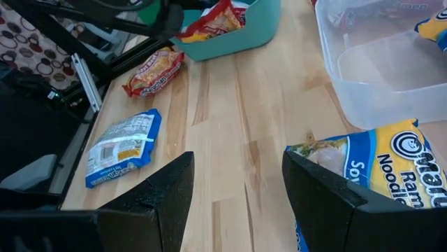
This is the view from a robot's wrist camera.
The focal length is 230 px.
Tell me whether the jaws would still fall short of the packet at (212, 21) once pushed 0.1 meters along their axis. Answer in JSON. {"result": true}
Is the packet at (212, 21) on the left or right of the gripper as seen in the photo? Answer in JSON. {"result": "left"}
